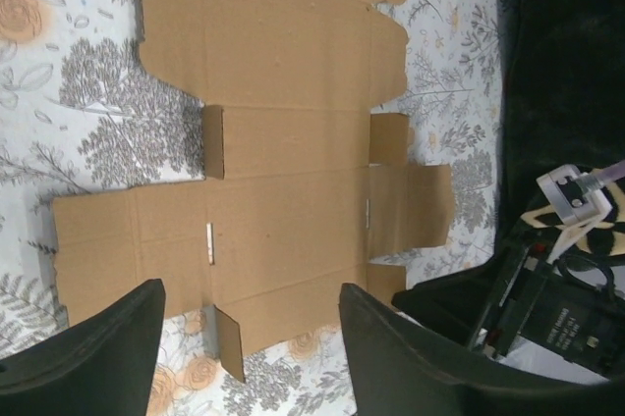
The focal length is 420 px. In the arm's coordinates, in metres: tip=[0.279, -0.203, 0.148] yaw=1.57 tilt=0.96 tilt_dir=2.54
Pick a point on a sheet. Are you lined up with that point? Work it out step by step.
Sheet: pixel (13, 117)
Going straight down, the gripper lands at: (113, 241)
Error right in the image ~ -0.049 m
Error up in the image ~ 0.069 m
Image right, in the arm's axes = (cos(yaw), sin(yaw)) = (cos(1.57), sin(1.57)) = (0.001, 1.000)
Image up, in the arm's axes = (-sin(yaw), cos(yaw)) = (-1.000, 0.001)
Move = error right * image right + error up * image up = -0.049 * (0.001, 1.000) + 0.069 * (-1.000, 0.001) = (-0.069, -0.049) m
Target = tip + move = (0.279, -0.203) + (-0.069, -0.049) = (0.210, -0.252) m
Distance to move = sqrt((-0.069)**2 + (-0.049)**2) = 0.085 m
Lined up (within 0.02 m)? 0.085 >= 0.02, so no
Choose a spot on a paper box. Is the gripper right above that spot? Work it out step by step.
Paper box: pixel (253, 237)
Going straight down, the gripper lands at: (113, 241)
Error right in the image ~ 0.108 m
Error up in the image ~ -0.007 m
Image right, in the arm's axes = (cos(yaw), sin(yaw)) = (cos(1.57), sin(1.57)) = (0.001, 1.000)
Image up, in the arm's axes = (-sin(yaw), cos(yaw)) = (-1.000, 0.001)
Move = error right * image right + error up * image up = 0.108 * (0.001, 1.000) + (-0.007) * (-1.000, 0.001) = (0.007, 0.108) m
Target = tip + move = (0.279, -0.203) + (0.007, 0.108) = (0.286, -0.095) m
Distance to move = sqrt(0.007**2 + 0.108**2) = 0.108 m
Lined up (within 0.02 m)? 0.108 >= 0.02, so no
